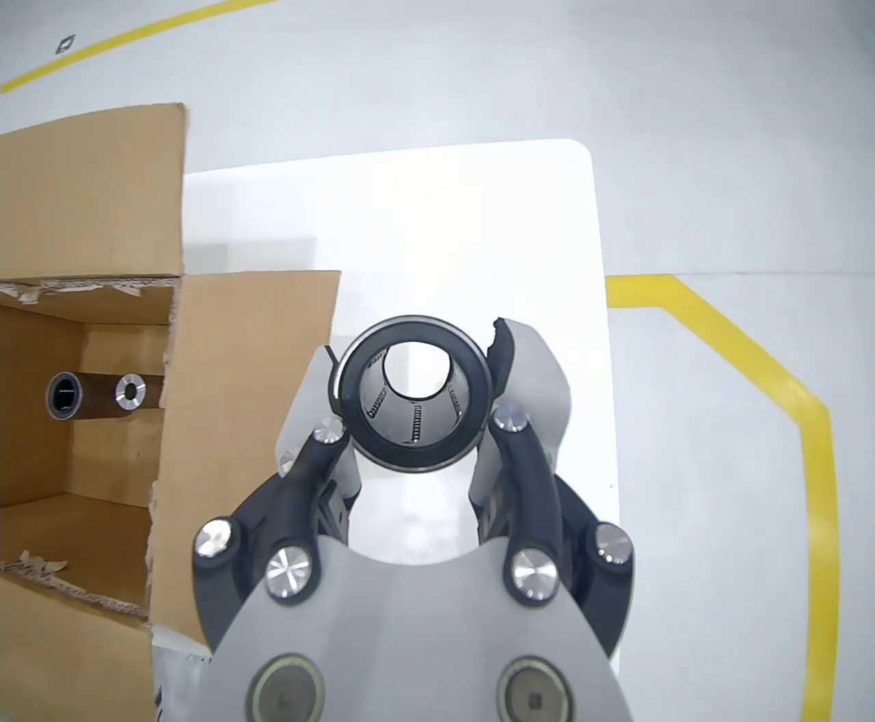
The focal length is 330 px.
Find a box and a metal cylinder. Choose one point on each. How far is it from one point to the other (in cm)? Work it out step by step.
Box: pixel (104, 504), depth ~ 35.5 cm
Metal cylinder: pixel (74, 397), depth ~ 31.5 cm
Offset in the image plane ~ 13.3 cm
Depth offset = 35.5 - 31.5 = 4.0 cm
Total distance = sqrt(offset in the image plane**2 + depth offset**2) = sqrt(13.3**2 + 4.0**2) = 13.9 cm
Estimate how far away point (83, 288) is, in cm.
23.7
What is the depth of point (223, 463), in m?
0.192
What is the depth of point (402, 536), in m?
0.336
